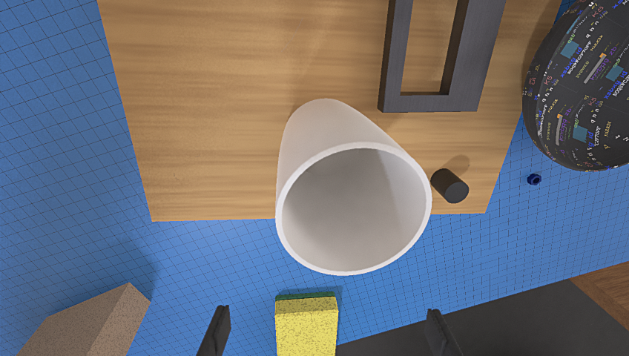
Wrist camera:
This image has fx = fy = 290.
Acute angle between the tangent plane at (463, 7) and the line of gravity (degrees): 0
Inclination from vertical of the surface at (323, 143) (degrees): 0
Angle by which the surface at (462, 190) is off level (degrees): 0
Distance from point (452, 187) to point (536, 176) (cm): 10
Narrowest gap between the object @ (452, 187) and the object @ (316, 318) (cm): 15
